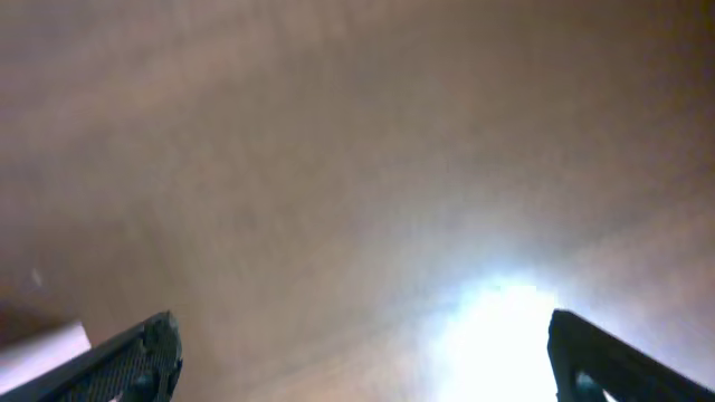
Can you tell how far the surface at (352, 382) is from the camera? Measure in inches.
13.0 inches

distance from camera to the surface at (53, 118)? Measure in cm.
29.2 centimeters

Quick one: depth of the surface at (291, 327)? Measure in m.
0.321 meters

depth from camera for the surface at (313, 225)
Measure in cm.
32.1 centimeters

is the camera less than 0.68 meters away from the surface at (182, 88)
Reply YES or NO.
YES

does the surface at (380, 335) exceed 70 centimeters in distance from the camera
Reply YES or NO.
NO

